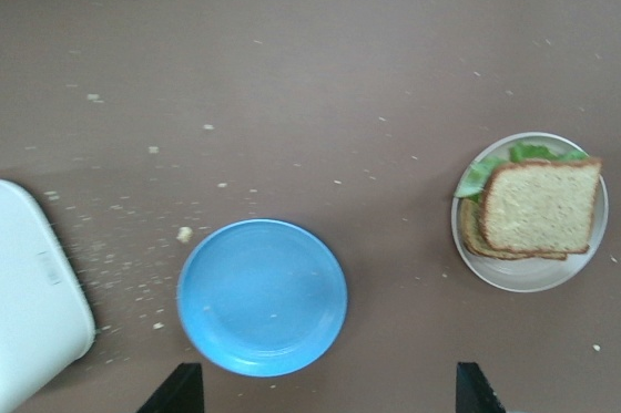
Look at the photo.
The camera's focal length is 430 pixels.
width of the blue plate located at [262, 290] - 198 millimeters
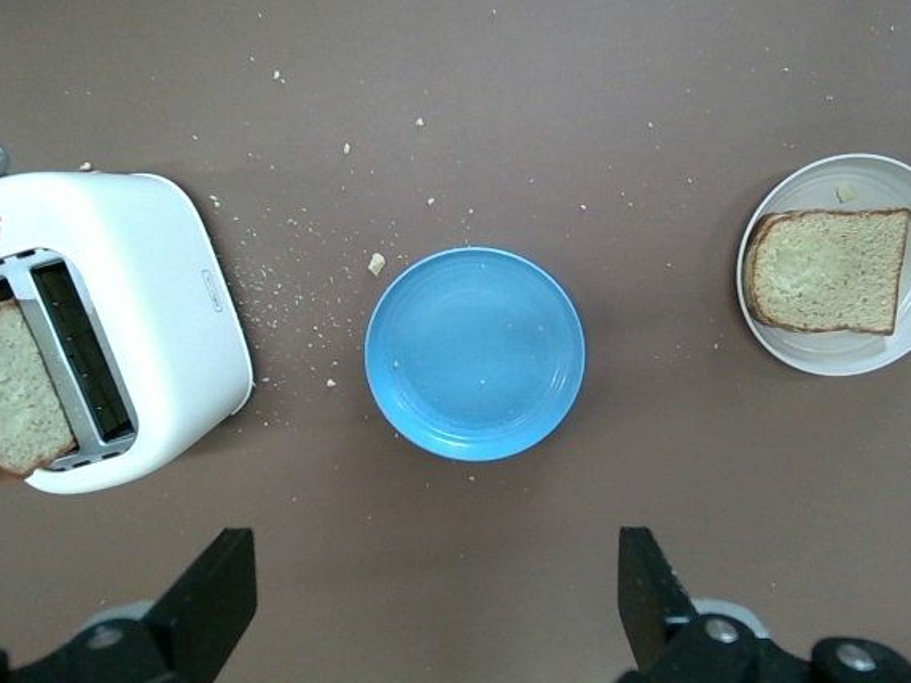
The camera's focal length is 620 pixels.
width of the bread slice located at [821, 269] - 137 millimeters
